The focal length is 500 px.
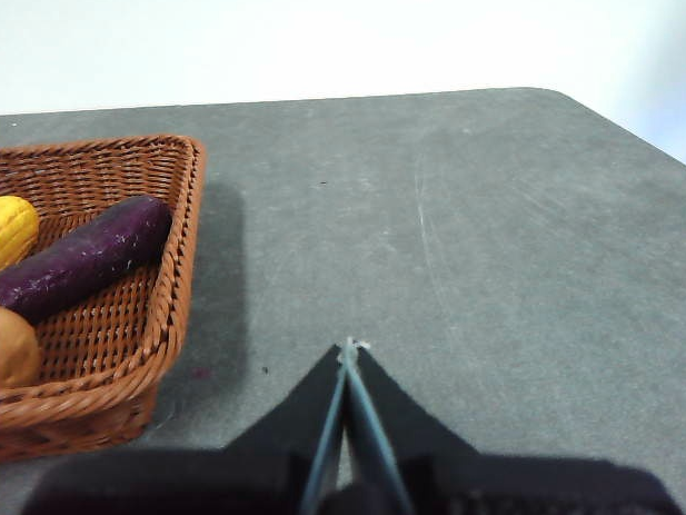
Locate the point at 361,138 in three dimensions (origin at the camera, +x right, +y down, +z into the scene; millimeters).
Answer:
(22, -140, 588)

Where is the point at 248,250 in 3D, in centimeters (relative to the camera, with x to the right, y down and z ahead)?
(-7.4, -0.5, 39.3)

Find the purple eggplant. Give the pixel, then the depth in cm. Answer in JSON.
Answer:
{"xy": [83, 257], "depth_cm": 30.5}

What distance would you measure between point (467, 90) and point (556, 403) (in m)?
0.589

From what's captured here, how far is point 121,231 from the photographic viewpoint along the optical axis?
32.4 cm

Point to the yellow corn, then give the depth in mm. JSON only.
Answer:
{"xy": [7, 229], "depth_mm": 332}

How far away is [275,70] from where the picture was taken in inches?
26.93

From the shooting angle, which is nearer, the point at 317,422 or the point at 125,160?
the point at 317,422

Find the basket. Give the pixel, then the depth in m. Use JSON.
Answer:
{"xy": [180, 271], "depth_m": 0.261}

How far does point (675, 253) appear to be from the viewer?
1.252ft

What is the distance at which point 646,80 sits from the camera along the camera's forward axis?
0.769 m

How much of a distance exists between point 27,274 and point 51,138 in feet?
1.242

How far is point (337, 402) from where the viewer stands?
0.327ft

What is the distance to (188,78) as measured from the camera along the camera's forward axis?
675 millimetres

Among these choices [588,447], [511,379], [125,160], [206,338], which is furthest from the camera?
[125,160]

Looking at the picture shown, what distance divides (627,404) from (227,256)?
28.0 centimetres

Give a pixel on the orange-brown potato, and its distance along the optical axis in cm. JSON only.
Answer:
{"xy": [7, 347], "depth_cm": 23.2}

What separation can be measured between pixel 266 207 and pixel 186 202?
5.13 inches

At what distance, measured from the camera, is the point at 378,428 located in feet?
0.281

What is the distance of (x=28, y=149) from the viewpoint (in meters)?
0.395

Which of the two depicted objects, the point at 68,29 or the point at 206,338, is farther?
the point at 68,29
